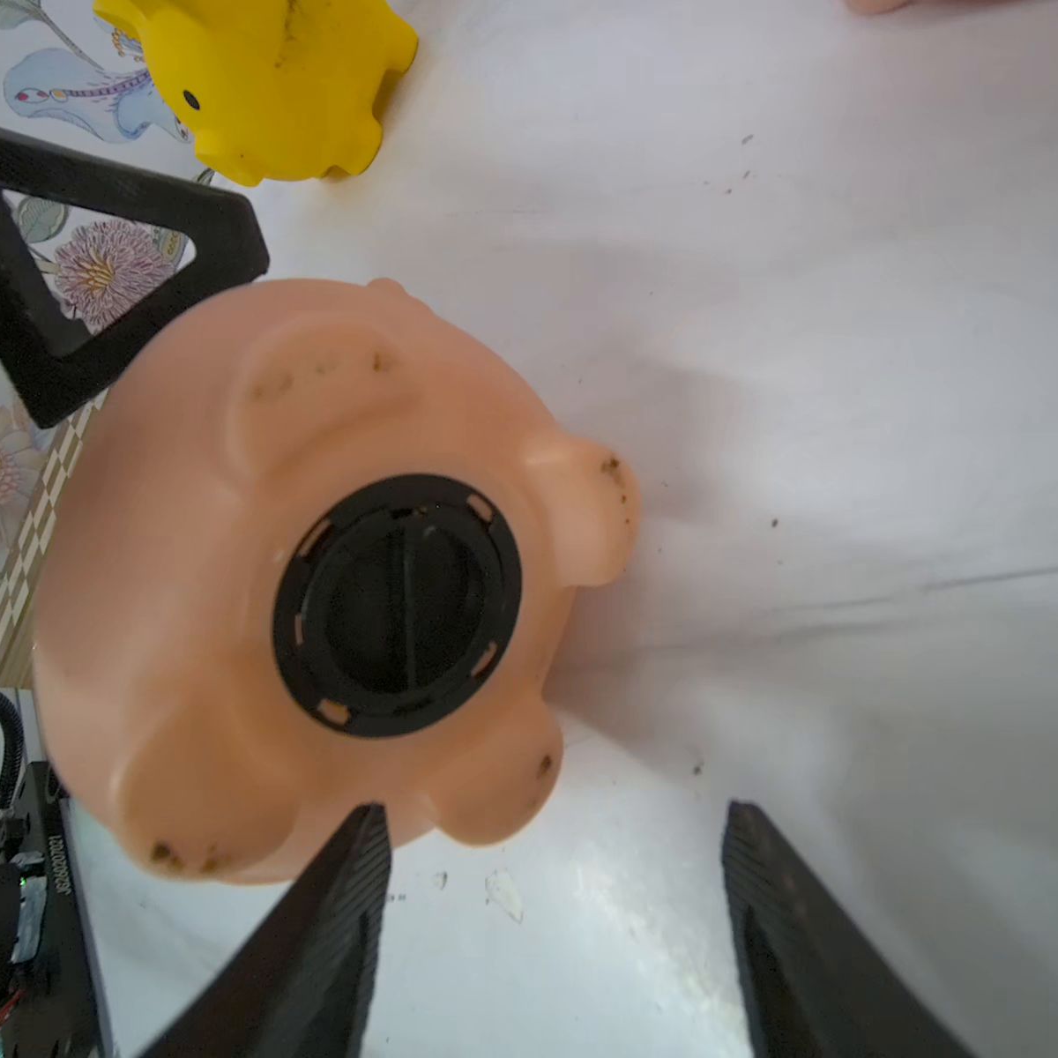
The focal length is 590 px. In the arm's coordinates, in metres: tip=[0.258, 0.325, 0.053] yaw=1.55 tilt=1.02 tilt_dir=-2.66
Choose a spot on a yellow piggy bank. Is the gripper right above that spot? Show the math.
Yellow piggy bank: at (266, 71)
Spot straight below the gripper: (671, 826)
Error right in the picture ≈ -0.128 m
Error up in the picture ≈ 0.256 m
Picture right, in the arm's axes = (cos(yaw), sin(yaw)) = (cos(1.55), sin(1.55)) = (0.021, 1.000)
Picture up, in the arm's axes = (-sin(yaw), cos(yaw)) = (-1.000, 0.021)
Move = error right * picture right + error up * picture up = -0.128 * (0.021, 1.000) + 0.256 * (-1.000, 0.021) = (-0.259, -0.123) m
Goal = tip + move = (0.258, 0.325) + (-0.259, -0.123) = (-0.001, 0.202) m
Distance to move = sqrt((-0.259)^2 + (-0.123)^2) = 0.287 m
Lined up (within 0.02 m)? 0.287 >= 0.02, so no
